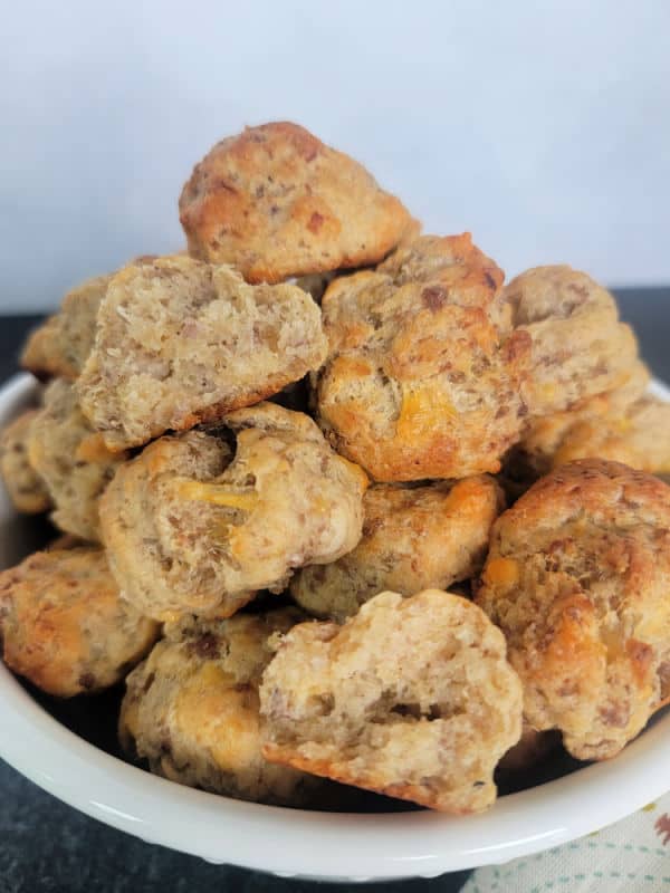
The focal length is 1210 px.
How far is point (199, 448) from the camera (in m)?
0.21
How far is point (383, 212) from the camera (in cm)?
24.0
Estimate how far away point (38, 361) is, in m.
0.27
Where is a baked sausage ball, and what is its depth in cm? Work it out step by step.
Position in the image: (228, 512)
Edge pixels: (109, 557), (357, 468)
Size in pixels = sqrt((357 - 109)**2 + (557 - 468)**2) = 263 px
True size ~ 4.5 cm
Depth = focal length * true size / size in pixels = 1210 * 4.5 / 263 = 20.7 cm
